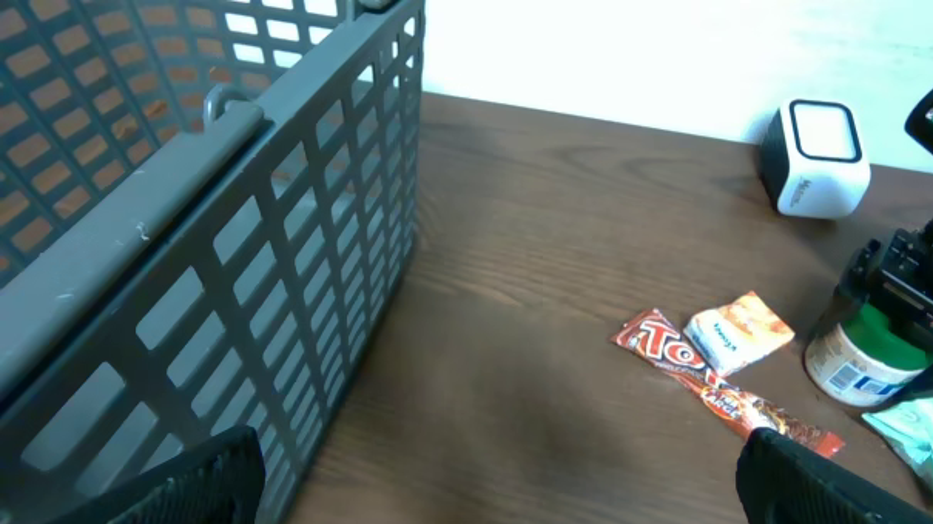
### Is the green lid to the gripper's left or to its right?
right

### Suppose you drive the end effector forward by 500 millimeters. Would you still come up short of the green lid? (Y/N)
N

